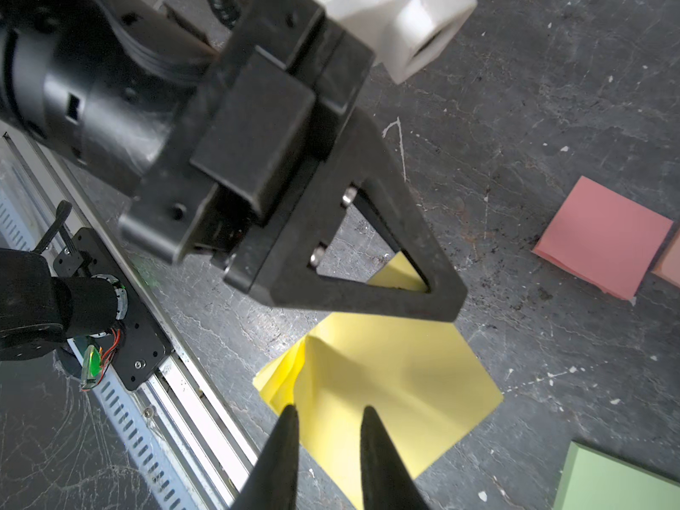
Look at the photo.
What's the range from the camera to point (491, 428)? ~26.2 centimeters
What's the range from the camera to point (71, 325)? ~28.1 centimeters
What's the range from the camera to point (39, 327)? ~23.9 centimeters
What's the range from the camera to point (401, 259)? ~11.9 centimeters
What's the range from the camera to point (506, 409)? ~26.2 centimeters
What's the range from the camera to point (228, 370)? ~31.3 centimeters
